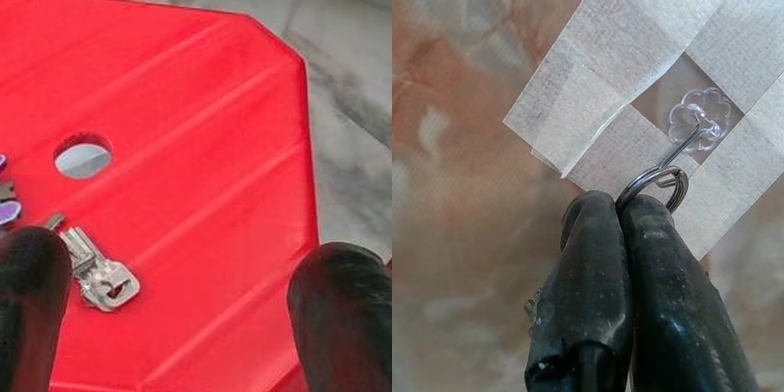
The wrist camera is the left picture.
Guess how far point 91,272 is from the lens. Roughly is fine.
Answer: About 27 cm.
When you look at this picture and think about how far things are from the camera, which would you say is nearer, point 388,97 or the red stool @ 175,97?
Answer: The red stool @ 175,97.
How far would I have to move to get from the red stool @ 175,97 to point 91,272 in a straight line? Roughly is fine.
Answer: About 13 cm.
